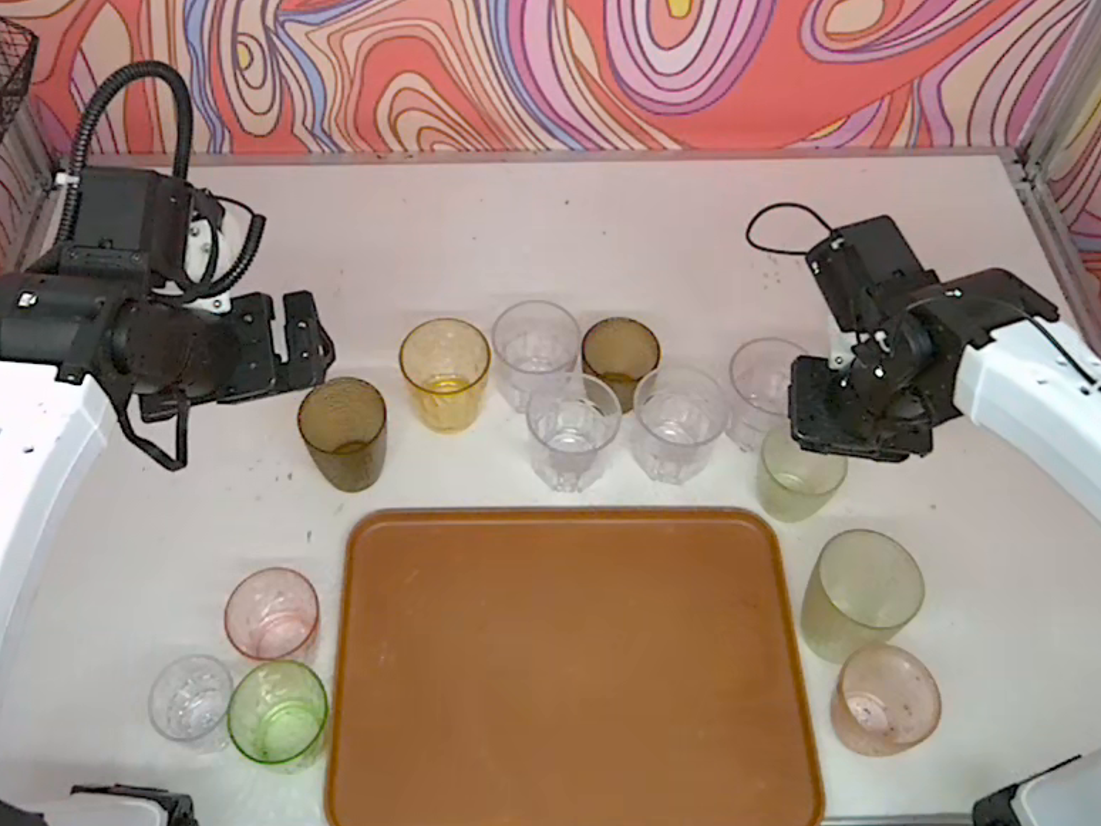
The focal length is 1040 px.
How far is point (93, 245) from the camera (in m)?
0.581
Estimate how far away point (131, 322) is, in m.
0.532
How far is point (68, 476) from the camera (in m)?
0.493
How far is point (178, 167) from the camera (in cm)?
68.1
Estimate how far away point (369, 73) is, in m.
1.184
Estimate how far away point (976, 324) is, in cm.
59.3
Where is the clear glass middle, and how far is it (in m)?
(680, 413), 0.969 m
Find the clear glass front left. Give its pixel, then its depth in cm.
(571, 417), 97.8 cm
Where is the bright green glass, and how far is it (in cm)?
(276, 714), 83.4 cm
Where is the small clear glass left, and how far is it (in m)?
(191, 695), 0.816 m
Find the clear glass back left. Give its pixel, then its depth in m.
(535, 344), 1.039 m
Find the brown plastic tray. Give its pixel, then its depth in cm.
(511, 677), 85.5 cm
